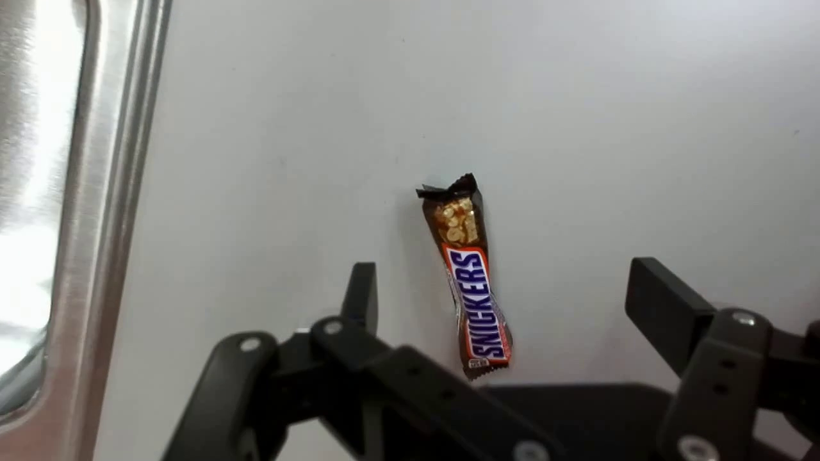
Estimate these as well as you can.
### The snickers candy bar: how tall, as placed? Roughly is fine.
0.03 m

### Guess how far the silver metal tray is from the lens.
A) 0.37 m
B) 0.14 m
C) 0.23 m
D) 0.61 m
C) 0.23 m

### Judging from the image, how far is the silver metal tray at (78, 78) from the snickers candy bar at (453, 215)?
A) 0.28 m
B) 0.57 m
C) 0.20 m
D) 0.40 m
C) 0.20 m

